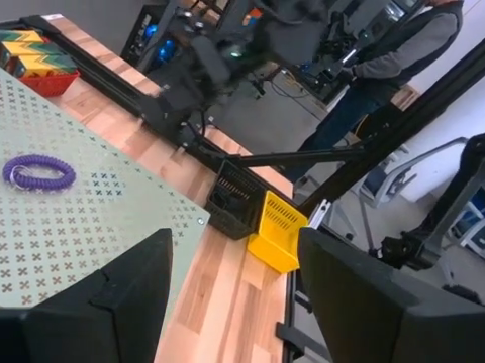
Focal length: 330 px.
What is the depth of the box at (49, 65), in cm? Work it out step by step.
True span ≈ 9.7 cm
Edges: (15, 66), (75, 65)
Apparent span = √((75 − 15)² + (66 − 65)²) = 60 px
Distance = focal length × true span ÷ apparent span = 330 × 9.7 ÷ 60 = 53.3 cm
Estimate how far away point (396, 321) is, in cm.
6.0
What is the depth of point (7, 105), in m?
0.344
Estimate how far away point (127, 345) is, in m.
0.064
